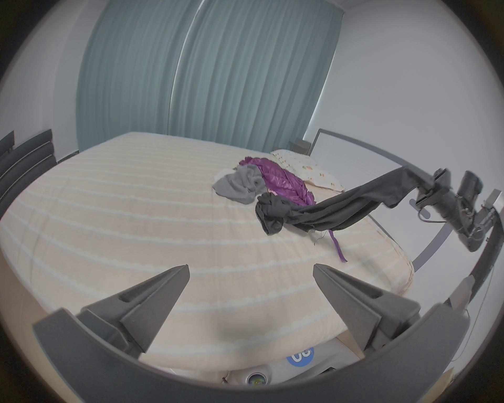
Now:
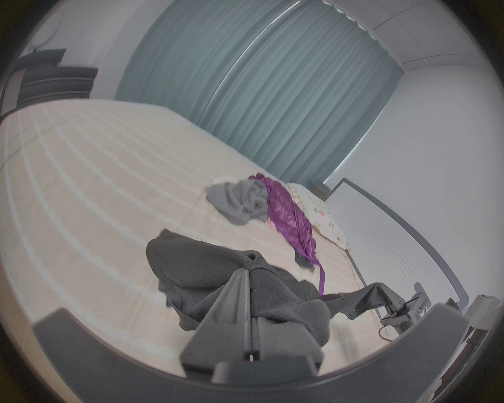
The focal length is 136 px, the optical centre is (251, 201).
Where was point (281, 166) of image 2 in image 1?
[259, 138]
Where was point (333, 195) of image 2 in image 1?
[315, 147]
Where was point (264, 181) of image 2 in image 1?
[254, 162]
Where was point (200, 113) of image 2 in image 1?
[165, 121]
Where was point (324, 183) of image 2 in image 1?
[304, 139]
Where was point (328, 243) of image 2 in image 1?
[324, 190]
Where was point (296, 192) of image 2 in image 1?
[282, 157]
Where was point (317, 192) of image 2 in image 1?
[300, 150]
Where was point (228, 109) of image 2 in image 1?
[190, 107]
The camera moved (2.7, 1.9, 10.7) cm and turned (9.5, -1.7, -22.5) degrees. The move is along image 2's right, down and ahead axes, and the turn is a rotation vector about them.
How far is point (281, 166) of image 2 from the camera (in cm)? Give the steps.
In image 1: (259, 138)
Lens distortion: small
Corrected for the turn = (259, 138) rotated by (-9.5, 1.7, 22.5) degrees = (280, 171)
Disparity in y = 171 - 166 = 5 px, too small to triangulate
Depth ≈ 160.2 cm
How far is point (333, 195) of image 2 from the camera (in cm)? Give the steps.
In image 1: (315, 147)
Lens distortion: too large to triangulate
Depth ≈ 129.2 cm
